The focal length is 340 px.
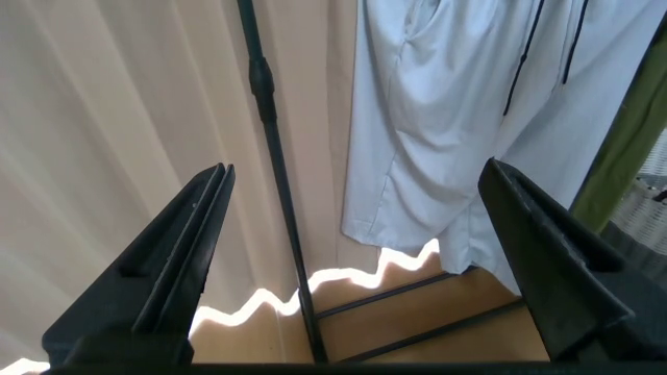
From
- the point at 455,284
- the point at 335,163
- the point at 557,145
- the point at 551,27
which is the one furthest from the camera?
the point at 455,284

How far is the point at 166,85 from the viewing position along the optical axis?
64.0 cm

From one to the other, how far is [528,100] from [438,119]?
0.498 feet

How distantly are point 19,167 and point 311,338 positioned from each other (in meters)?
0.815

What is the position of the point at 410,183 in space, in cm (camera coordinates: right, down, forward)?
(18.3, -1.1, 81.2)

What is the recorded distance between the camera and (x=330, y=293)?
45.78 inches

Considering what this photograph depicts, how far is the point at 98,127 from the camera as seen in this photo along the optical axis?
66.2 centimetres

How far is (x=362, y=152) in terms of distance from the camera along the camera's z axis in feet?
2.639

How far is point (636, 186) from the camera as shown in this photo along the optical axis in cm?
79.1

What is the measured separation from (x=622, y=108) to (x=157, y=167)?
2.843 ft

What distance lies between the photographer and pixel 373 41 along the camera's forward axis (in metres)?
0.626

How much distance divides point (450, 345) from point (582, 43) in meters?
0.845

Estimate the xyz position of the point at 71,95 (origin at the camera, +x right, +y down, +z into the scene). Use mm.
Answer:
(-474, -169, 610)

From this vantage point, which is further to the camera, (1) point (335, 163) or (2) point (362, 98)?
(1) point (335, 163)

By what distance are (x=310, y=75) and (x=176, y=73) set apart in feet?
0.876

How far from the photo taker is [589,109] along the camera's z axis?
543 mm

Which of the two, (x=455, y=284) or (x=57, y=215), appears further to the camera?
(x=455, y=284)

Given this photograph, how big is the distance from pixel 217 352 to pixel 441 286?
76.1 centimetres

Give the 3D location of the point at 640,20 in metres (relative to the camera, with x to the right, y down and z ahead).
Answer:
(0.415, -0.228, 0.461)

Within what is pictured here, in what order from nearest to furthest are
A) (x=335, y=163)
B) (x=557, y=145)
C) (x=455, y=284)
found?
(x=557, y=145), (x=335, y=163), (x=455, y=284)

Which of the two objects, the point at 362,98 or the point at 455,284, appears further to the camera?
the point at 455,284

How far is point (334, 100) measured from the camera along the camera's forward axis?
773mm

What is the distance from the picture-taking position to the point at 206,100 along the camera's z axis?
703 millimetres
